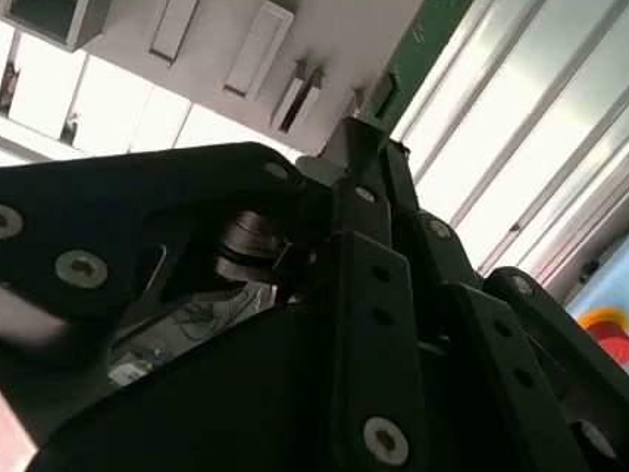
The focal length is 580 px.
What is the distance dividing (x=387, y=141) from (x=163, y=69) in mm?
201

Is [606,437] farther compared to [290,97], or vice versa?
[290,97]

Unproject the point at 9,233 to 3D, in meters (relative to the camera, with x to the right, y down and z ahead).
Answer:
(-0.038, 0.000, 0.074)

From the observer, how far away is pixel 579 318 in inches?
14.26

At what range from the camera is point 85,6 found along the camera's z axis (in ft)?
0.859

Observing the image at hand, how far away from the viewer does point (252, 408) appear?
2.81 inches

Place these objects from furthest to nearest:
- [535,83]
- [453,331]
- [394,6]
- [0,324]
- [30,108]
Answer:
[30,108]
[535,83]
[394,6]
[453,331]
[0,324]

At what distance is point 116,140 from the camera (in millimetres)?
352

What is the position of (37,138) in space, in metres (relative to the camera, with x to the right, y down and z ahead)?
(-0.168, -0.059, 0.352)

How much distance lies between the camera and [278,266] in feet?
0.381

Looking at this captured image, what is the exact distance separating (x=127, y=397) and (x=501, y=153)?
317mm

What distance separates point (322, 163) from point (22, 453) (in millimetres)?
89

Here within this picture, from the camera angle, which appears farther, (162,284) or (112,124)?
(112,124)

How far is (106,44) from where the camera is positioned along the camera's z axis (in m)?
0.309

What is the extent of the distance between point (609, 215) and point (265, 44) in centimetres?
24.1

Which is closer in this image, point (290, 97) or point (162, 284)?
point (162, 284)

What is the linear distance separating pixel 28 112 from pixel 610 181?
0.354m

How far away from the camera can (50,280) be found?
0.071 metres

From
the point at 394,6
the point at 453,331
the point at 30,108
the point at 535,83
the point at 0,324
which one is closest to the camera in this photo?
the point at 0,324

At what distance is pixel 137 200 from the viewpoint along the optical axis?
0.090 meters

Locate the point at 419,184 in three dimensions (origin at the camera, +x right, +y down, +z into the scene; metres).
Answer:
(0.066, -0.032, 0.361)

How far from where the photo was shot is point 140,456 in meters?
0.061

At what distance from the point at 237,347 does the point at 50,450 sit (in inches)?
1.03
